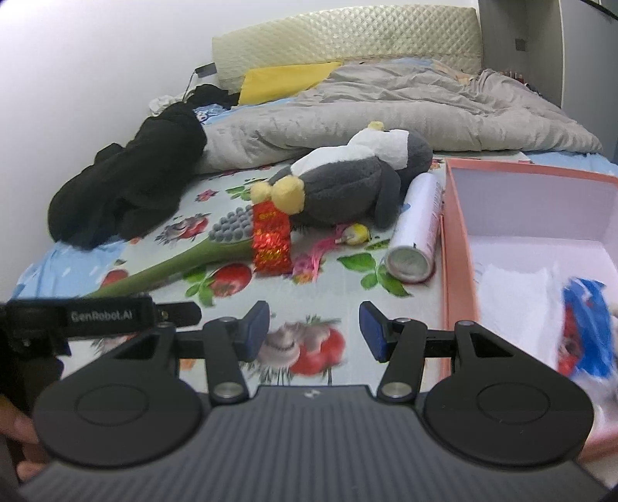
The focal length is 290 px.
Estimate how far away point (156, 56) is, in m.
1.519
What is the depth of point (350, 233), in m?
0.403
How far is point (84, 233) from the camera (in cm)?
54.0
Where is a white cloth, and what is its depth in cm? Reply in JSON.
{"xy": [514, 290], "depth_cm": 26.9}
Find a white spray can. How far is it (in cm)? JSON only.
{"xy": [417, 232], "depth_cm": 32.8}
